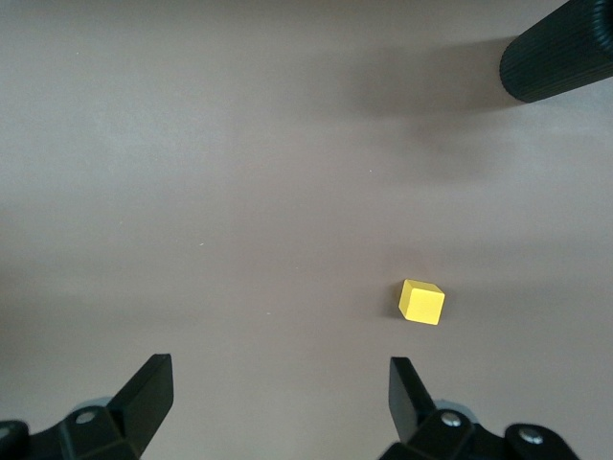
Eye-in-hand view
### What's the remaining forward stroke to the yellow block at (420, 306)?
Looks like 363 mm.

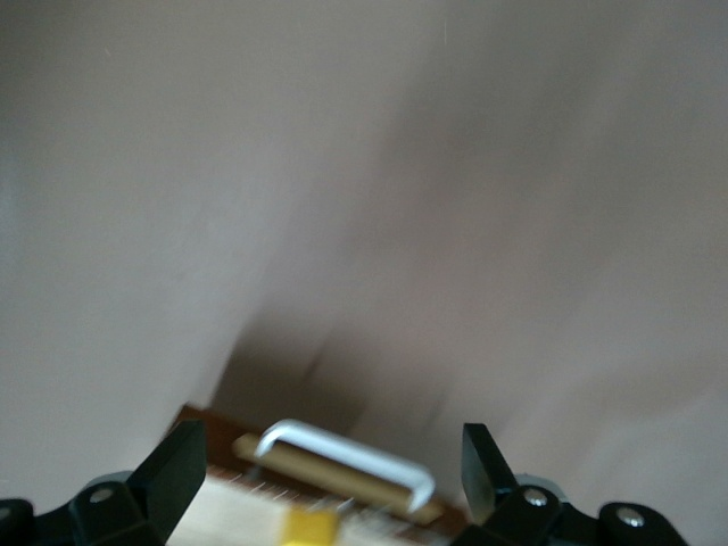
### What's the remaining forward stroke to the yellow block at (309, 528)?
Looks like 234 mm.

